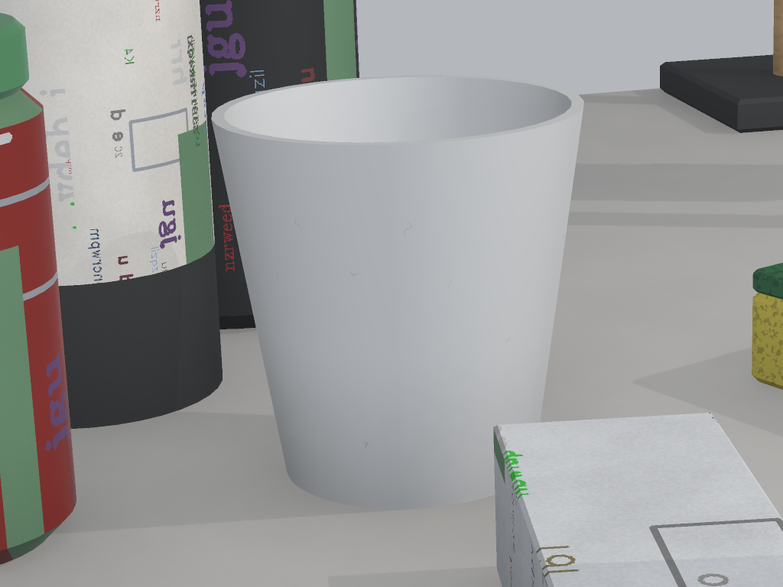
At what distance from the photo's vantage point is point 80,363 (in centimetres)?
53.9

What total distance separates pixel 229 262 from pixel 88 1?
0.124 metres

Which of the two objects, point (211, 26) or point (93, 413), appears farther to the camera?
point (211, 26)

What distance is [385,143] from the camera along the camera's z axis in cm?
44.4

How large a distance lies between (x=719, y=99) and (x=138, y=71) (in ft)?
1.436

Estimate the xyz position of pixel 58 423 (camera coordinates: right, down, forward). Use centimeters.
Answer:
(-7.6, 3.0, 46.0)

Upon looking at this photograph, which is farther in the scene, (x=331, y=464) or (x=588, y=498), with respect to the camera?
(x=331, y=464)

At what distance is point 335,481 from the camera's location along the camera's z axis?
48.3 cm

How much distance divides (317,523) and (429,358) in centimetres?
4.8

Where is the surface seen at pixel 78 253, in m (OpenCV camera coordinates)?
(-0.082, -0.011, 0.531)

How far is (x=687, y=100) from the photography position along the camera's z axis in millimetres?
952

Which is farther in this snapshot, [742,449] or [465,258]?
[742,449]

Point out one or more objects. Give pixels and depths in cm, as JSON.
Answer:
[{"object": "cup", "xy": [401, 271], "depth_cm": 45.5}]

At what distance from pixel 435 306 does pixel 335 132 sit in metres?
0.082

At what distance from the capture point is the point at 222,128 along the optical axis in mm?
468

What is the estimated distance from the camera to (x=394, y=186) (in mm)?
446

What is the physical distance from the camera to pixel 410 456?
1.556 feet

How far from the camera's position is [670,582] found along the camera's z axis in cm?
35.1
